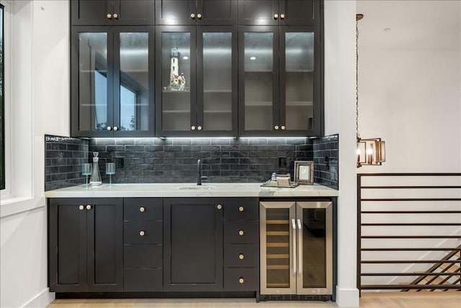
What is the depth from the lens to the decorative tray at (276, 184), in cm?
278.9
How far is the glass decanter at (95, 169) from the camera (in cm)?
289.5
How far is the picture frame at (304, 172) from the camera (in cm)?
295.9
